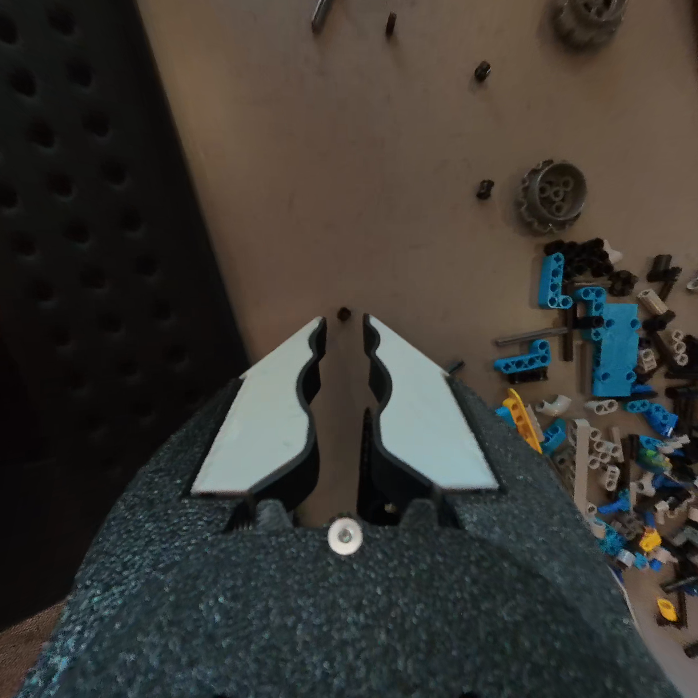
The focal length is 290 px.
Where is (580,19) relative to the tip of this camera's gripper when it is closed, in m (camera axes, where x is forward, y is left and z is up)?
(0.004, -0.124, 0.161)

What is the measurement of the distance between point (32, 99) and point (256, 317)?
0.430 feet

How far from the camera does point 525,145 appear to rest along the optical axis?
0.171 metres

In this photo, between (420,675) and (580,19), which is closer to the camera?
(420,675)

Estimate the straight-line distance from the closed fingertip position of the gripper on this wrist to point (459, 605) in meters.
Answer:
0.122

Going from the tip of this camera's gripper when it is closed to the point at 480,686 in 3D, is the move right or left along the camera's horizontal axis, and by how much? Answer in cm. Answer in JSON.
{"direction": "right", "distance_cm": 1.7}

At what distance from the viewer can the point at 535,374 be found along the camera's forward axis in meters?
0.176

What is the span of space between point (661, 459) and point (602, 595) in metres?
0.207

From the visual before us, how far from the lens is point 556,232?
0.564 feet

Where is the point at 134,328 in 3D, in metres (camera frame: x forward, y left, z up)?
(0.140, 0.102, 0.010)

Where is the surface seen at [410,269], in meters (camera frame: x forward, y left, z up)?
(0.171, -0.036, 0.046)

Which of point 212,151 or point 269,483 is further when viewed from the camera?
point 212,151

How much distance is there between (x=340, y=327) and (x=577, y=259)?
14.5cm

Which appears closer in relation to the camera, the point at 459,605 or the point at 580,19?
the point at 459,605

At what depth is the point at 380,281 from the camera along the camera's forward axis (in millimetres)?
170

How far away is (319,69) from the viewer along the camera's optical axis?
0.157 metres

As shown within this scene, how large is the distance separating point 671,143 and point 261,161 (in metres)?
0.245

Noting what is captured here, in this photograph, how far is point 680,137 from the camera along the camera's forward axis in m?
0.178

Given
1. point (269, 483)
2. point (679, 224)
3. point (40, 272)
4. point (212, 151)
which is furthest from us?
point (679, 224)

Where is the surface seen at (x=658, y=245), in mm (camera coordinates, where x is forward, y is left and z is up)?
(183, -193, 65)

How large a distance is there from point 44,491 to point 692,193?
0.420 m

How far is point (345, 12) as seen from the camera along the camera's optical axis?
15.6cm

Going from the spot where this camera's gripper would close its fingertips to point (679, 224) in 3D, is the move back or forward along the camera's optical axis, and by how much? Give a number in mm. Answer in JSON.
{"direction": "forward", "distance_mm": 31}

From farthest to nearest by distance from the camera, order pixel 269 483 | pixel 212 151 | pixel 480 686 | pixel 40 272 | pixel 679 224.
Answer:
pixel 679 224
pixel 212 151
pixel 40 272
pixel 269 483
pixel 480 686

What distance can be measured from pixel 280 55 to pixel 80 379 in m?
0.193

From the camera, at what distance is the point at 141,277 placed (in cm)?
13.9

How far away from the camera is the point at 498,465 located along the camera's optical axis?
0.068 m
